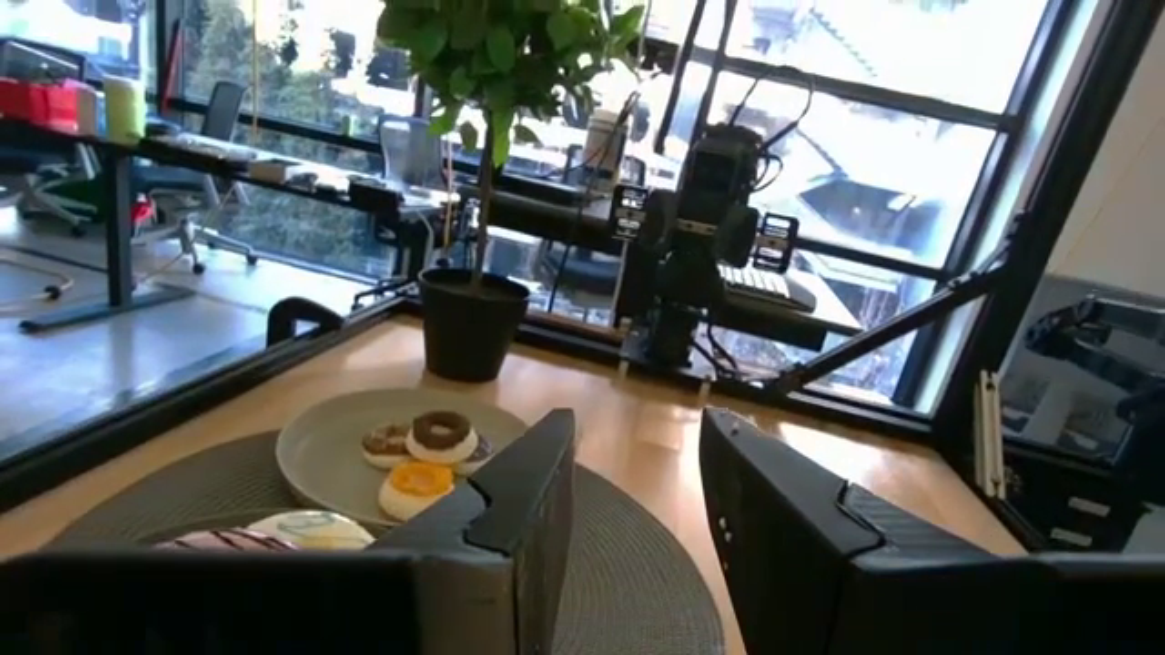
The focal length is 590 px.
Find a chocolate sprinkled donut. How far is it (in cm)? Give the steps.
Position in the image: (443, 428)
Endpoints: (414, 431), (468, 431)
Span in pixels = 468 − 414 = 54 px
Actual span ≈ 3.8 cm
Distance from the camera = focal length × actual span ÷ span in pixels = 590 × 3.8 ÷ 54 = 41.5 cm
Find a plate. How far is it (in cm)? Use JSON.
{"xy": [334, 481], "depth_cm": 40.5}
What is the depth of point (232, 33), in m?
3.289
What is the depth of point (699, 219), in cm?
59.5
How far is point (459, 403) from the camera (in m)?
0.530
